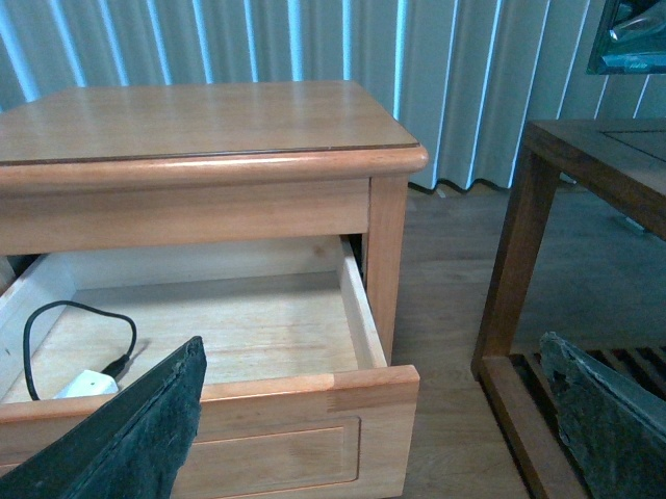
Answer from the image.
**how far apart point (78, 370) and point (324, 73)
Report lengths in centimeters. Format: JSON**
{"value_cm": 110.7}

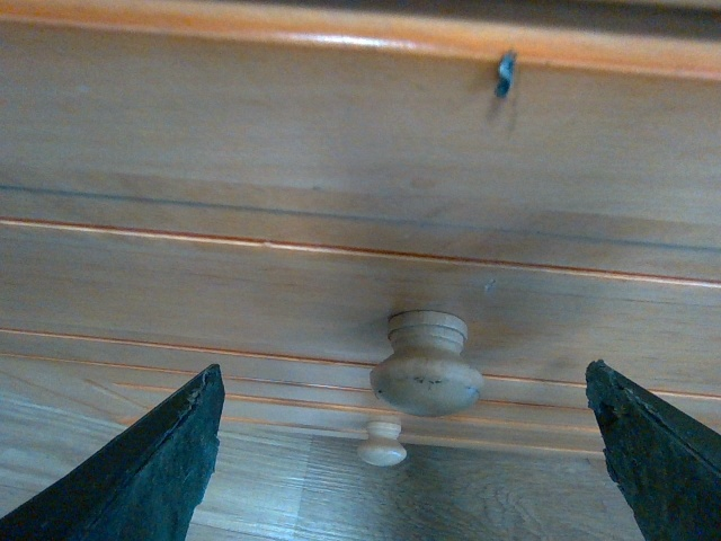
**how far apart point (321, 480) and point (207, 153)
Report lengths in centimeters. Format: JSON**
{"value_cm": 38.9}

